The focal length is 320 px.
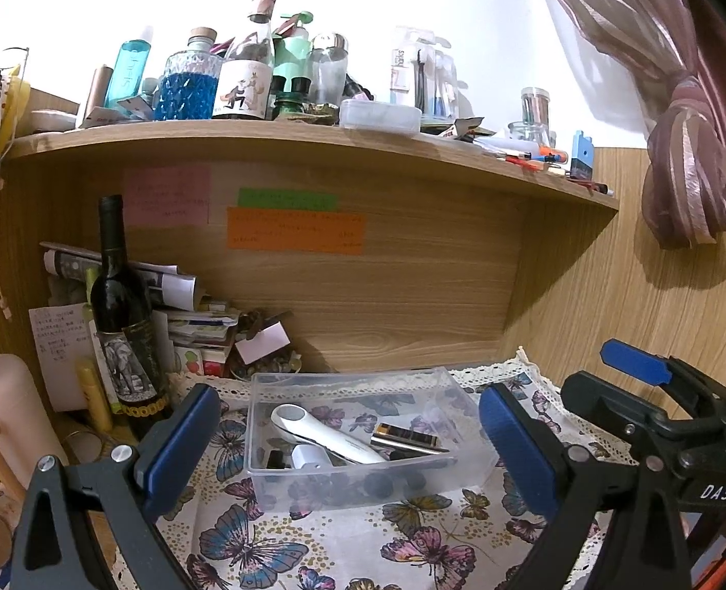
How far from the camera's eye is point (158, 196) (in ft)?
1.25

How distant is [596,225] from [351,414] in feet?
1.54

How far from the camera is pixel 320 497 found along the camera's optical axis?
0.818ft

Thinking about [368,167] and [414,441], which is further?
[368,167]

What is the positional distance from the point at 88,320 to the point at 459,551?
0.48 metres

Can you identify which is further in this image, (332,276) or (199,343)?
(332,276)

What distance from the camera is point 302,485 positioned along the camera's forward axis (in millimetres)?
237

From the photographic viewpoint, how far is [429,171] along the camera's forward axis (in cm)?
37.1

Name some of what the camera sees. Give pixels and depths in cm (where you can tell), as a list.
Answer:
- dark gold-ended bar [404, 435]: 36.9 cm
- butterfly cloth [330, 556]: 21.0 cm
- dark wine bottle [122, 313]: 25.0 cm
- clear plastic box [469, 474]
- yellow tube [94, 397]: 27.1 cm
- shelf [299, 139]: 22.2 cm

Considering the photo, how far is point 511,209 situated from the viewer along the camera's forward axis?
533 mm

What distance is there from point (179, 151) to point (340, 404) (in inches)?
15.52

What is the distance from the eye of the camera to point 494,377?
0.53 m

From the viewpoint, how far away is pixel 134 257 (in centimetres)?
39.5

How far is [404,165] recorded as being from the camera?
1.085 feet

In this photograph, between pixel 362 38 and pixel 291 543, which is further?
pixel 362 38

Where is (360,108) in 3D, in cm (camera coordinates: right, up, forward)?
(-0.1, 14.1, 20.9)

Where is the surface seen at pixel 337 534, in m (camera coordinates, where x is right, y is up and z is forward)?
(-0.022, -0.227, 0.236)

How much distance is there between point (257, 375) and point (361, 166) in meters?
0.30
